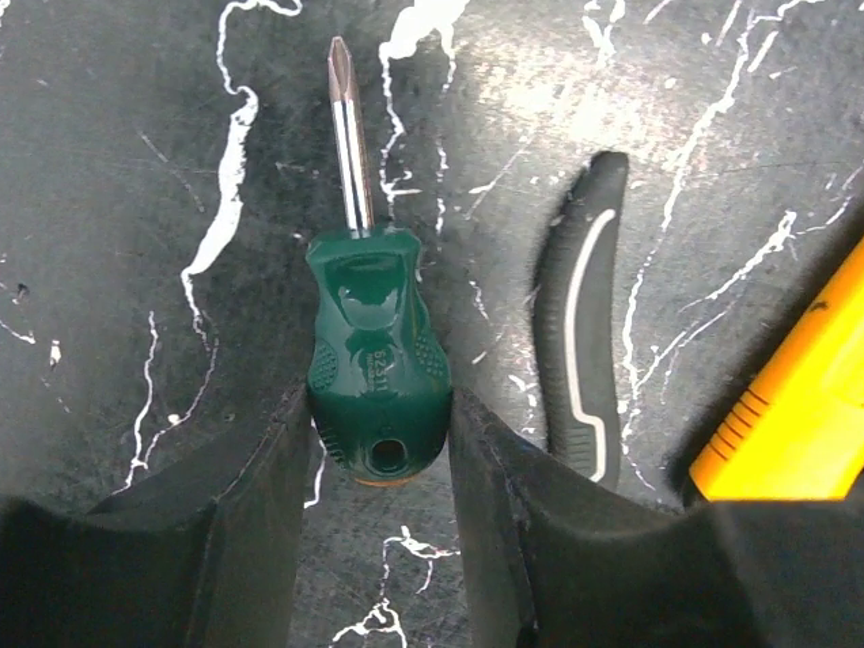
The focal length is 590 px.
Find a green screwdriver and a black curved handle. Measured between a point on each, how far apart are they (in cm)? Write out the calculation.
Green screwdriver: pixel (372, 322), depth ≈ 12.7 cm
Black curved handle: pixel (583, 322), depth ≈ 14.4 cm
Gap in the image plane ≈ 5.1 cm
Depth gap = 14.4 - 12.7 = 1.7 cm
Straight-line distance = √(gap in the image plane² + depth gap²) = √(5.1² + 1.7²) = 5.4 cm
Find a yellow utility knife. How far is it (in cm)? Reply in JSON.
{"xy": [855, 363], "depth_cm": 13.5}
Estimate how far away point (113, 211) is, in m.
0.15
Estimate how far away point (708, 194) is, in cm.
14.0
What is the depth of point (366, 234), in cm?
12.8
